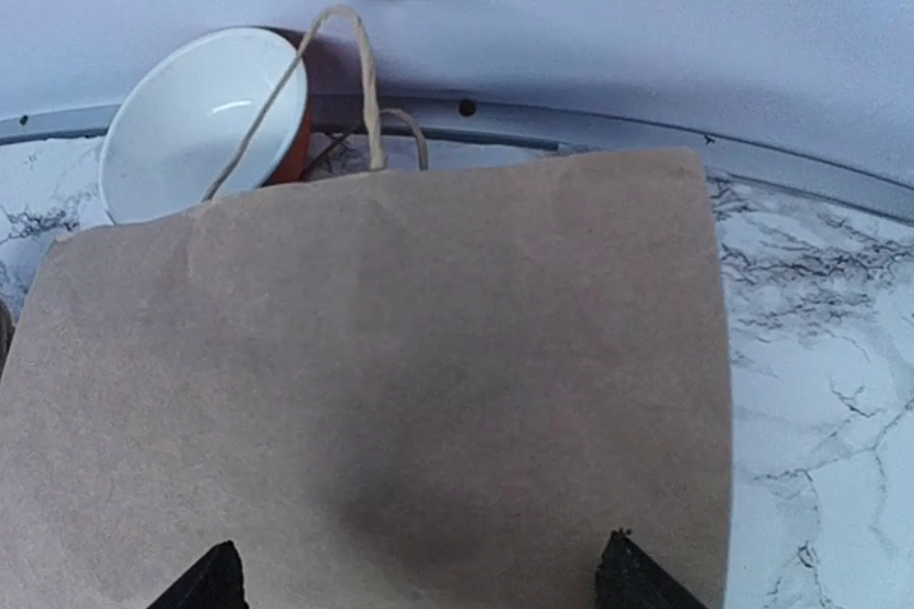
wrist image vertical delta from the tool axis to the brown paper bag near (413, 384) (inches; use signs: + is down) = -0.6
